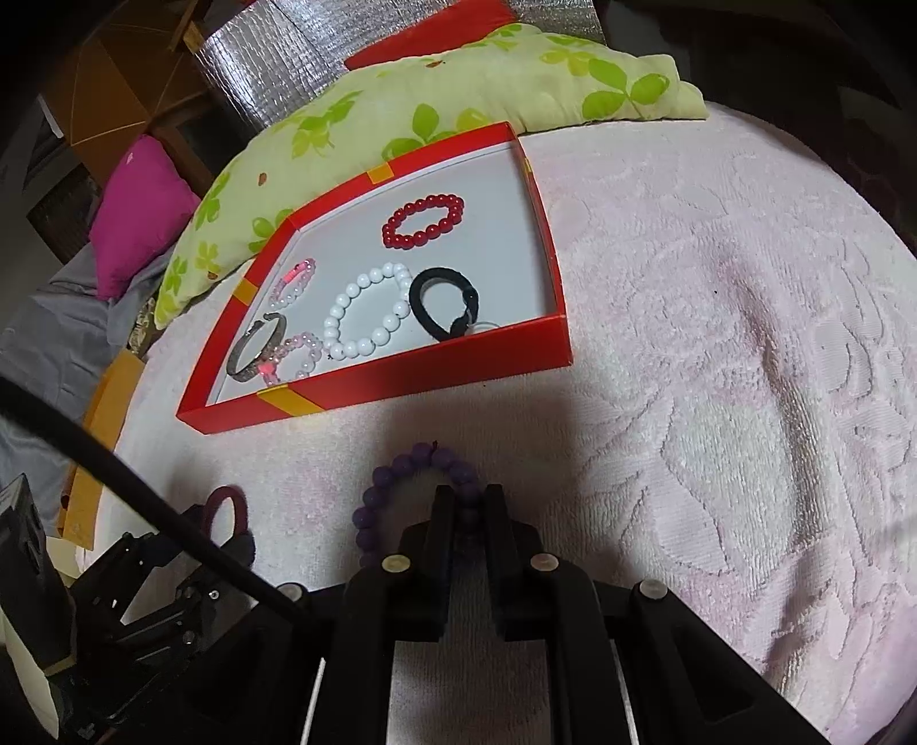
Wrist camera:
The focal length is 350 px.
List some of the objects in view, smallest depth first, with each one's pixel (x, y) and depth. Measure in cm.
red box: [541, 342], 12.7 cm
black braided bracelet: [459, 326], 15.8 cm
white bead bracelet: [339, 350], 18.3 cm
cardboard box: [504, 243], 18.9 cm
silver bangle: [251, 371], 21.8 cm
red bead bracelet: [455, 204], 21.9 cm

